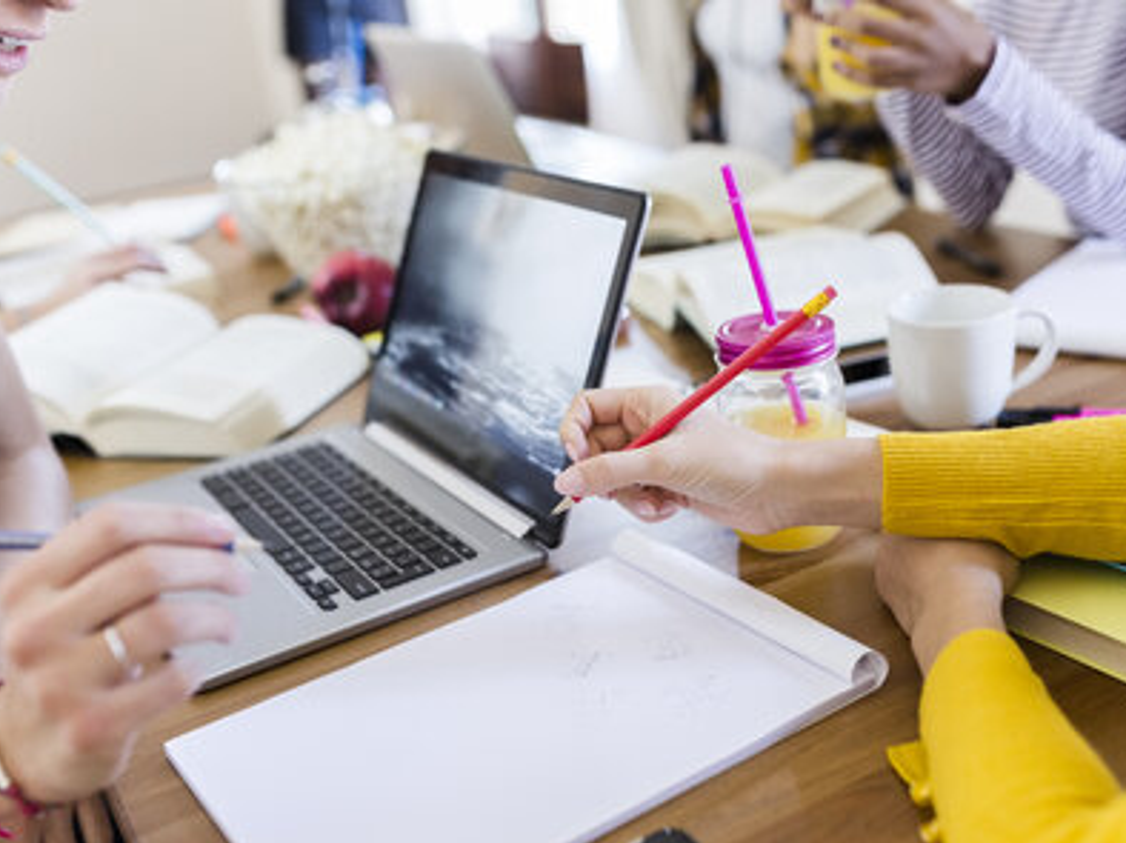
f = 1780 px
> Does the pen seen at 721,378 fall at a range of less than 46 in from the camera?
yes
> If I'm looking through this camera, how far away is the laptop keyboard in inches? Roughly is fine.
41
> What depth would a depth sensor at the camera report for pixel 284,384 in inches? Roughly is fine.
49
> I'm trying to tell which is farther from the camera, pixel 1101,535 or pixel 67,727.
pixel 1101,535
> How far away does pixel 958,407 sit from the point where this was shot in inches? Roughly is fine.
41
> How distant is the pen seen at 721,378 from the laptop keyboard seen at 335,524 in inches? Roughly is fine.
11
